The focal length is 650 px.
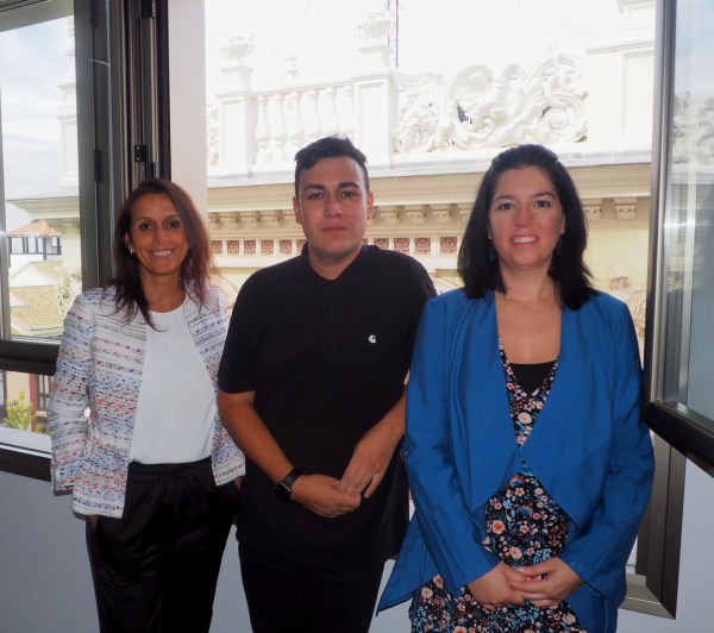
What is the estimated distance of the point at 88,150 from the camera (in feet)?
6.15

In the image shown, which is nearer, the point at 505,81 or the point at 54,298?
the point at 54,298

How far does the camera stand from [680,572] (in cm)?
131

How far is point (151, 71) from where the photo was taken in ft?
6.03

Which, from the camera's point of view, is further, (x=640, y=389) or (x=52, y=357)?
(x=52, y=357)

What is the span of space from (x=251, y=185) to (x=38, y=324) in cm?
949

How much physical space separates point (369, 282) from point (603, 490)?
545 mm

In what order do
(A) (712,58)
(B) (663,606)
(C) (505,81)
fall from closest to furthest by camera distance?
(A) (712,58) → (B) (663,606) → (C) (505,81)

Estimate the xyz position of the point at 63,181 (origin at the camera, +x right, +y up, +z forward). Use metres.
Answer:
(-0.91, 0.42, 2.01)

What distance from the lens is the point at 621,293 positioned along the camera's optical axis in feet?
32.7

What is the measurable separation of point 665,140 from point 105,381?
3.65ft

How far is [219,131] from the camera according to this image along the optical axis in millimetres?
10852

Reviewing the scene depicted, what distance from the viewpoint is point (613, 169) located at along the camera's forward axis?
949cm

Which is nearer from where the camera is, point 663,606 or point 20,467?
point 663,606

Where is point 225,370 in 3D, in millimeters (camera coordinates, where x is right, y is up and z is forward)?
(-258, -106, 1276)

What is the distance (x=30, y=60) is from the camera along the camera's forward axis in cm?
208

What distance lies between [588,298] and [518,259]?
0.47 feet

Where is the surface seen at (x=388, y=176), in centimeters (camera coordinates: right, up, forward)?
(52, 229, 1066)

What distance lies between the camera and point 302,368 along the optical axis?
4.04 ft

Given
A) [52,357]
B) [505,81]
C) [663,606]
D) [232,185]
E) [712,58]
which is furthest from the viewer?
[232,185]

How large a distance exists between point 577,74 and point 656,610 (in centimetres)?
920

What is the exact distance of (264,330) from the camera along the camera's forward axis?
49.4 inches

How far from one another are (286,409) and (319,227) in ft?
1.15
